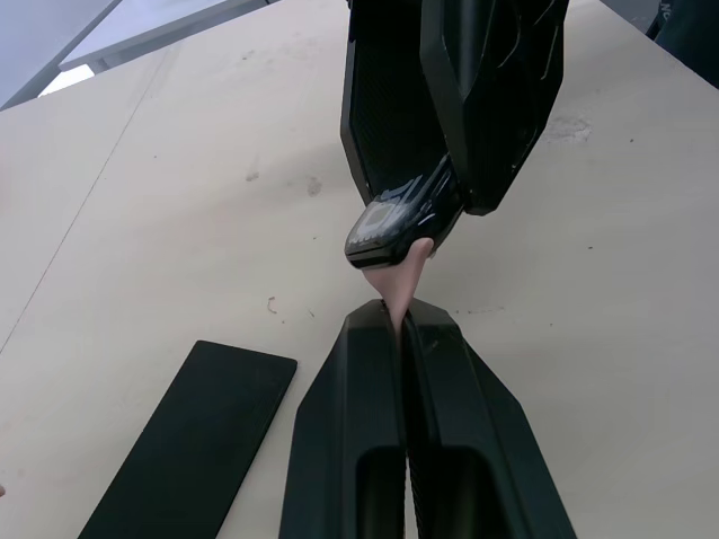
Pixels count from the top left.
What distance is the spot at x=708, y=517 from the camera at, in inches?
Approx. 4.3 in
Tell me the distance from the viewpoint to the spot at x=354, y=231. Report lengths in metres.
Approx. 0.100 m
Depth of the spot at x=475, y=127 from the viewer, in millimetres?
Approx. 79 mm
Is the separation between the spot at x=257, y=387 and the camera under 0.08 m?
Nope
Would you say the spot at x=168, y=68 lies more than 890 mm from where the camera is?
Nope
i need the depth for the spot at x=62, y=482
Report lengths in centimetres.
Approx. 17.8 cm
